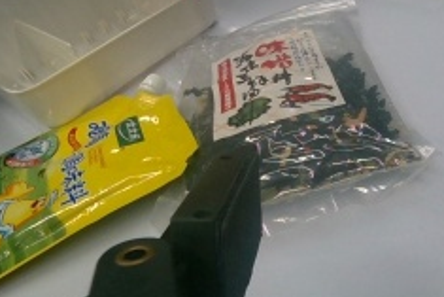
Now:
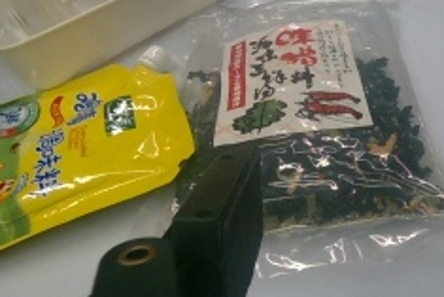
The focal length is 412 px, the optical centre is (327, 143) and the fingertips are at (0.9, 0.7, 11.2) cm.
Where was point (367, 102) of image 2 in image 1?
[339, 87]
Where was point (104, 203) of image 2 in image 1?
[126, 201]
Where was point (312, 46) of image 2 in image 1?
[287, 52]
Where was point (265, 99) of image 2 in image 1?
[252, 98]
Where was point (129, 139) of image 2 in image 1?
[140, 148]
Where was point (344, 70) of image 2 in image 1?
[316, 67]
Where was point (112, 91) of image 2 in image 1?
[119, 116]
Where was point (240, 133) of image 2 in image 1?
[235, 127]
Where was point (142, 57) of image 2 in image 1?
[142, 84]
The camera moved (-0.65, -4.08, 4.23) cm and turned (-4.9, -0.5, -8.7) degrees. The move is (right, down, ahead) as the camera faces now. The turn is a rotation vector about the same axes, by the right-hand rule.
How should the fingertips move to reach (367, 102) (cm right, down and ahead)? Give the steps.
In image 1: (339, 87)
Lens distortion: small
Without the rotation = (339, 87) rotated by (4.9, 0.5, 8.7) degrees = (354, 54)
Parallax in y = 54 - 102 = -48 px
Pixels from centre = 54 - 143 = -89 px
Depth = (focal length × move down - pixels from centre × move ahead) / parallax = (412 × (-4.08) - (-89) × 4.23) / (-48) = (-1680.96 - (-376.47)) / (-48) = -1304.49 / (-48) = 27.2 cm
Right of the camera = (x - centre x) × depth / focal length = (367 - 327) × 27.2 / 412 = 2.6 cm
Down from the camera = (y - centre y) × depth / focal length = (102 - 143) × 27.2 / 412 = -2.7 cm
Offset = (right, down, depth) - fingertips = (2.6, -2.7, 27.2) - (0.9, 0.7, 11.2) = (1.7, -3.4, 16.0) cm
Would the fingertips close on that exact spot? no
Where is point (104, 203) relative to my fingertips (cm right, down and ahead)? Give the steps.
In image 1: (126, 201)
Lens distortion: small
Without the rotation = (126, 201) rotated by (4.9, 0.5, 8.7) degrees = (128, 135)
Parallax in y = 135 - 203 = -68 px
Pixels from centre = 135 - 143 = -8 px
Depth = (focal length × move down - pixels from centre × move ahead) / parallax = (412 × (-4.08) - (-8) × 4.23) / (-68) = (-1680.96 - (-33.84)) / (-68) = -1647.12 / (-68) = 24.2 cm
Right of the camera ≈ -13.2 cm
Down from the camera ≈ 3.6 cm
Offset = (right, down, depth) - fingertips = (-13.2, 3.6, 24.2) - (0.9, 0.7, 11.2) = (-14.1, 2.9, 13.0) cm
Would the fingertips close on that exact spot? no
